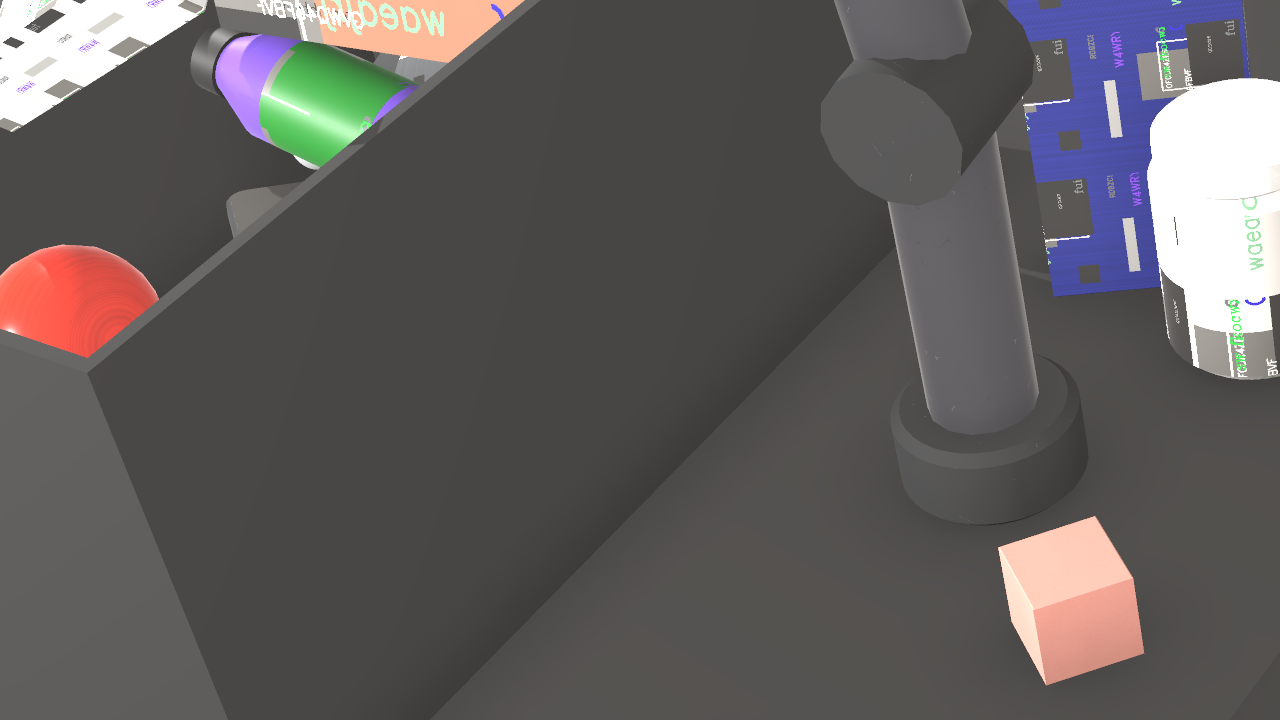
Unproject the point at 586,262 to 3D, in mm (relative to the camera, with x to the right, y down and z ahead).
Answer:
(-20, -36, 1073)

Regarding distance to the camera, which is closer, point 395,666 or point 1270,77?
point 395,666

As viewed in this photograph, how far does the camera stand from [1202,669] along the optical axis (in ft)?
3.277

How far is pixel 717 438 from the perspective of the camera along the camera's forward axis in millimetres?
1160

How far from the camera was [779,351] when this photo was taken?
1188 mm

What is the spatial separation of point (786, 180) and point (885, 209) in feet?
0.256

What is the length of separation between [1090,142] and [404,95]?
0.275 metres

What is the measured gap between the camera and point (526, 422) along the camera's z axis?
106.7 cm

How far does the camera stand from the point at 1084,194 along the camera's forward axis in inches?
45.43

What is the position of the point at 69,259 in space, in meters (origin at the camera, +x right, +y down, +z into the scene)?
(-0.211, -0.037, 1.073)

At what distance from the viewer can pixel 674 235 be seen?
1113mm

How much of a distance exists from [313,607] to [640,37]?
0.799 ft

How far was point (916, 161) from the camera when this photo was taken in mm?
989

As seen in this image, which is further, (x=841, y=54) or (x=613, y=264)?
(x=841, y=54)

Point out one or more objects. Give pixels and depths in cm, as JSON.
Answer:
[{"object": "block", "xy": [1071, 600], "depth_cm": 98.9}]

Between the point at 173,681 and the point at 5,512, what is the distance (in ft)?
0.267

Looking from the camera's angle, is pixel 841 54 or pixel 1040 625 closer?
pixel 1040 625

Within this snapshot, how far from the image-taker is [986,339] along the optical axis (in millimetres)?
1046
